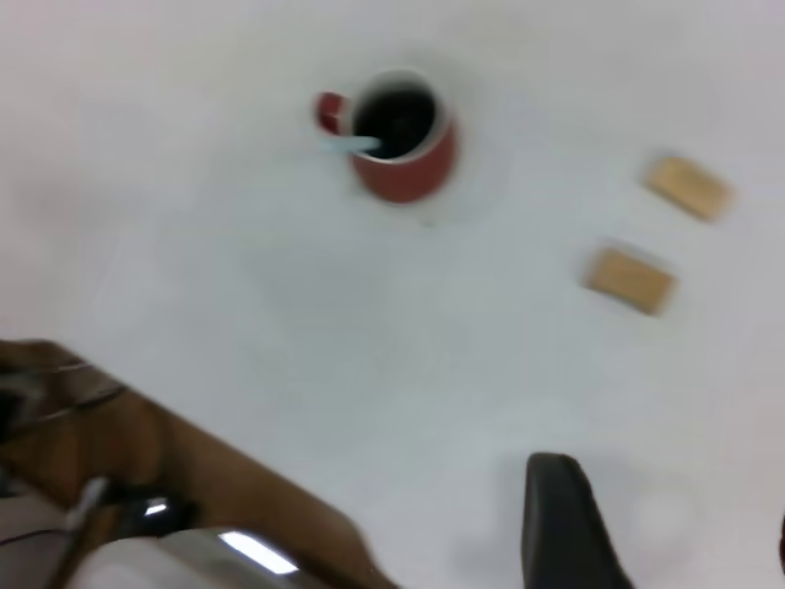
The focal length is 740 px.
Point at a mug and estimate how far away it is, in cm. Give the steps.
Pixel: (401, 111)
Endpoints: (364, 88), (438, 187)
Apparent size = √((438 - 364)² + (187 - 88)²) = 124 px
Actual size ≈ 10.1 cm
Depth = focal length × actual size / apparent size = 740 × 10.1 / 124 = 60.3 cm
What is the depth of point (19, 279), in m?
0.660
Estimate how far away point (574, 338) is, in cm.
60.0
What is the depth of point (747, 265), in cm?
59.7
